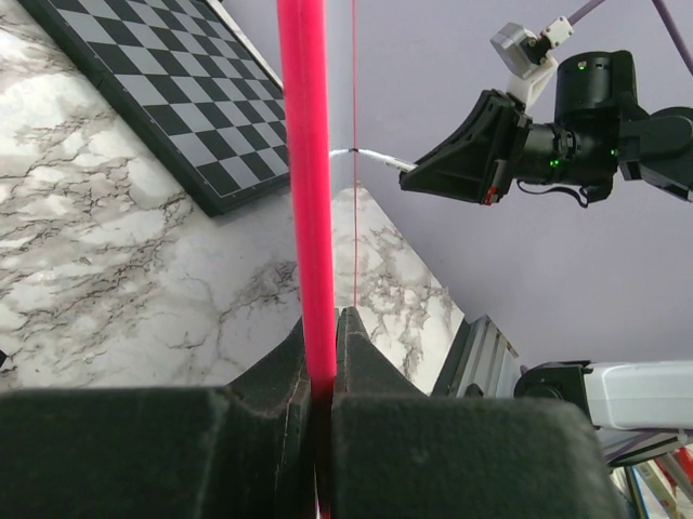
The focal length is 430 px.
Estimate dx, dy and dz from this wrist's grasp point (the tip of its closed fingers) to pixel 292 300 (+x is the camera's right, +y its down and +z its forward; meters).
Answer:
(-0.047, 0.015, 0.254)

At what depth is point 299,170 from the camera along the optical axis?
0.07m

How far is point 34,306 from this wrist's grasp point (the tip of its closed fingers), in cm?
19.1

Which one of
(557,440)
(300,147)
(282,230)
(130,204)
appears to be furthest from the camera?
(282,230)

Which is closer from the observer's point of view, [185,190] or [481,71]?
[185,190]

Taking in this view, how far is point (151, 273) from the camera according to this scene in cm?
30.4

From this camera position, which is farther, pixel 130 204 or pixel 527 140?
pixel 527 140

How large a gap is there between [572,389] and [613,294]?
1.109 ft

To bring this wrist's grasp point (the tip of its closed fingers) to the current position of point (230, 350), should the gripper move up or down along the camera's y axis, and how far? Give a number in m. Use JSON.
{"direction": "down", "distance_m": 0.046}

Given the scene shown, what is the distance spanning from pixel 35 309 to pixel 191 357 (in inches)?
3.73

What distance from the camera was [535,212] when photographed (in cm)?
66.4

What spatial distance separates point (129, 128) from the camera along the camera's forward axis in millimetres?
374

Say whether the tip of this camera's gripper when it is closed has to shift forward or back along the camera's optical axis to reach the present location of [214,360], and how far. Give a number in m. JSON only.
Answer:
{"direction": "forward", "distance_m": 0.151}

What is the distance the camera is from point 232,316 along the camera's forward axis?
1.101ft

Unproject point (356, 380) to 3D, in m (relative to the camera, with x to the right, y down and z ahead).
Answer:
(0.001, 0.023, 0.084)

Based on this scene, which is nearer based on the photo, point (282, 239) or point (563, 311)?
point (282, 239)

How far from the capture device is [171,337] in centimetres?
28.7

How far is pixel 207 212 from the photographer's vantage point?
0.38 metres

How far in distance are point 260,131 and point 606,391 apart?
455 mm

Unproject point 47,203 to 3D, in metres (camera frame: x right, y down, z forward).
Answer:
(-0.199, -0.040, 0.276)

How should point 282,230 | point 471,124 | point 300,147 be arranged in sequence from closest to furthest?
point 300,147 < point 471,124 < point 282,230

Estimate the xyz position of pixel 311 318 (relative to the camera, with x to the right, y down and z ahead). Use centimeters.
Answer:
(-0.7, 1.0, 7.8)

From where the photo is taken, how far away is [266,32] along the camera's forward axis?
758 mm

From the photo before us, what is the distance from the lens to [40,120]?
1.016 feet

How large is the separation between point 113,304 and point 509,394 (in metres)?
0.57

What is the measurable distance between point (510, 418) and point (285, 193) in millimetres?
493

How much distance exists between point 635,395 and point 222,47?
62.0 cm
